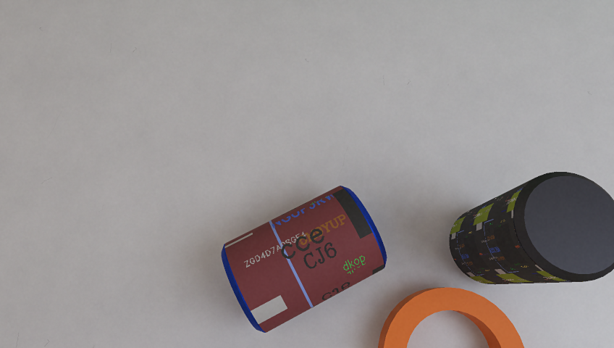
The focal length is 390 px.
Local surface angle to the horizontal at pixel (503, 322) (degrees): 0
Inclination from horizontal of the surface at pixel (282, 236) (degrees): 27
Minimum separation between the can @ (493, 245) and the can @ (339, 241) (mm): 64
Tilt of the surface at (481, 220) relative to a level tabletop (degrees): 90
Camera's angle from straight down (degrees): 16
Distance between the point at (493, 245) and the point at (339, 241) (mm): 104
